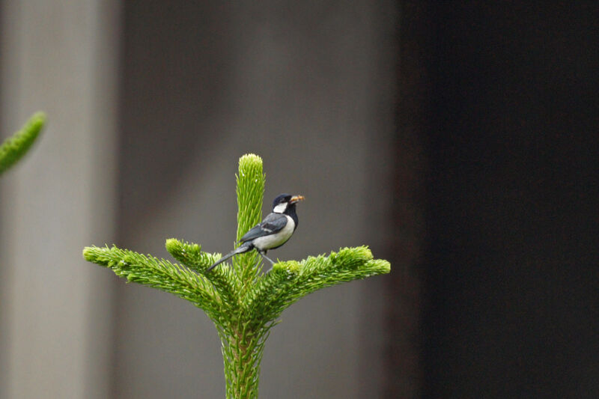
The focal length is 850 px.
From where the picture was taken, the black and white bird near (269, 229) is about 928 millimeters away.
The vector from the green conifer branch near (158, 275) to the araucaria foliage near (240, 282) has a length of 106 millimeters.
A straight line from the black and white bird near (269, 229) to the surface at (230, 320) would be 118 millimeters long.
Of the surface at (7, 158) and the green conifer branch near (158, 275), nearest the camera position is the surface at (7, 158).
